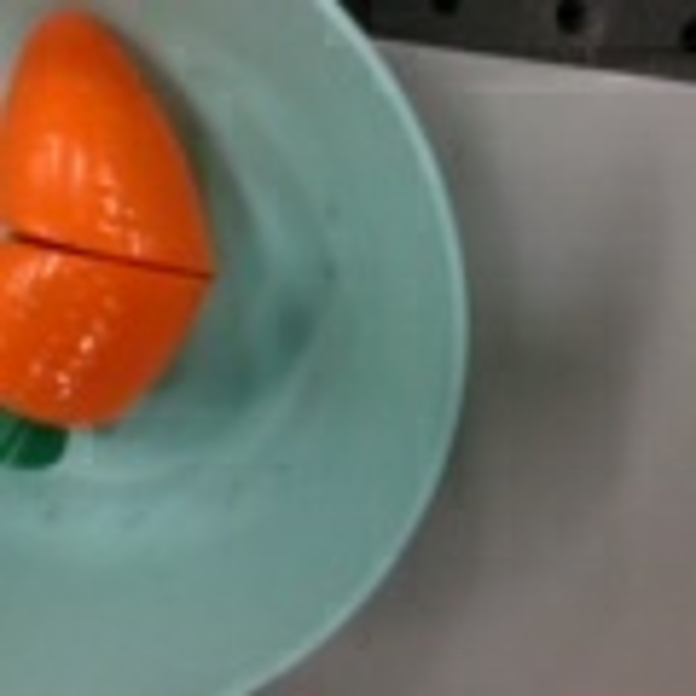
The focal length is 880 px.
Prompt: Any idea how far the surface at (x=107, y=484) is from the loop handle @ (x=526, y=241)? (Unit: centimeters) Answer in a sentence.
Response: I can't see the loop handle here.

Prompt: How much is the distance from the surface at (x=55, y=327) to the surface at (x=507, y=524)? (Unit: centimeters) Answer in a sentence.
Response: The estimated distance from the surface at (x=507, y=524) to the surface at (x=55, y=327) is 10.2 centimetres.

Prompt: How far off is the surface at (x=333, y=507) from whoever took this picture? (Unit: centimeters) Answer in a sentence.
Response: The estimated depth of the surface at (x=333, y=507) from the camera is 15.8 centimetres.

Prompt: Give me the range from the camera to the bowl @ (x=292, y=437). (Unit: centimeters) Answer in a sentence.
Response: The range from the camera to the bowl @ (x=292, y=437) is 17.4 centimetres.

